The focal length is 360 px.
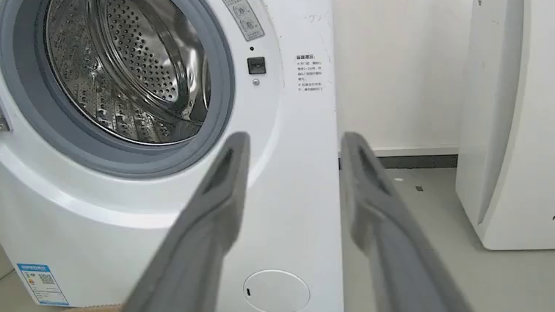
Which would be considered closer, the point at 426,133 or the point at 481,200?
the point at 481,200

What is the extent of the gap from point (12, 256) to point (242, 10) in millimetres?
619

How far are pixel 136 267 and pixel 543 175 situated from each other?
73.5cm

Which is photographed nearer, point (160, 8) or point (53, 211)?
point (53, 211)

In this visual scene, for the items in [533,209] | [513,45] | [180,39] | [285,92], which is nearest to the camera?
[285,92]

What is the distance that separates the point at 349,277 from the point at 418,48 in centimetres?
57.2

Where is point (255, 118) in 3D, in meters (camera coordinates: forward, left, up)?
(0.490, 0.030, 0.052)

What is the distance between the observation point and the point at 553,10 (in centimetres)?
49.0

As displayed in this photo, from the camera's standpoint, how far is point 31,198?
1.955 ft

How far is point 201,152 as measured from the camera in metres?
0.527

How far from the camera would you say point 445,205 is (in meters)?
0.902

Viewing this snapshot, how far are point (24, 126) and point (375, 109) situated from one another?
2.569ft

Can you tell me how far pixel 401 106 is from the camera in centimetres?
95.7

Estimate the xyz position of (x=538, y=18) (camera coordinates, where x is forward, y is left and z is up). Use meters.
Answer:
(0.499, -0.388, 0.203)

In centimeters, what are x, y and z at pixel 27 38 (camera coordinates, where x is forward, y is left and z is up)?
(50.8, 35.9, 16.9)

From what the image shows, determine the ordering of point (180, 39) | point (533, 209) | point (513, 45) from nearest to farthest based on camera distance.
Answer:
point (513, 45) < point (533, 209) < point (180, 39)

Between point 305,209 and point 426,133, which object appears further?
point 426,133

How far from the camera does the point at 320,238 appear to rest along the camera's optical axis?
558 millimetres

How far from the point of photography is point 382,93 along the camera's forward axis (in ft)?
3.115

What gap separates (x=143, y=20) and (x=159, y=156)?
0.417 meters

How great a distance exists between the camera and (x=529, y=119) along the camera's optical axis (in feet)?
1.894

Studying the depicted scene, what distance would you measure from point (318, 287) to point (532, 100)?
0.464 m

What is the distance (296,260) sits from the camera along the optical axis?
1.925 feet
